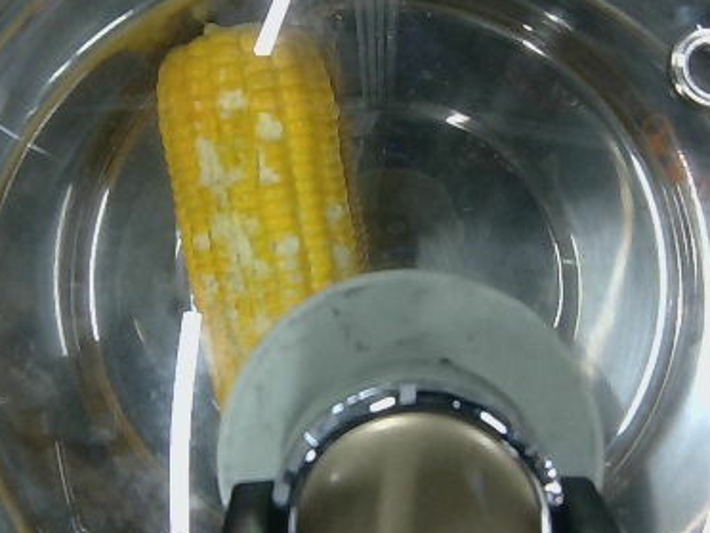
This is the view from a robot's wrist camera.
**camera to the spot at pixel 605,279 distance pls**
28.6cm

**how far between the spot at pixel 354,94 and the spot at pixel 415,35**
3.2cm

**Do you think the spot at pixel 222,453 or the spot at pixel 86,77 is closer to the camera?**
the spot at pixel 222,453

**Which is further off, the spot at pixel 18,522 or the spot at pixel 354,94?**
the spot at pixel 354,94

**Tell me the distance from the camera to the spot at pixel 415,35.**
25.0cm

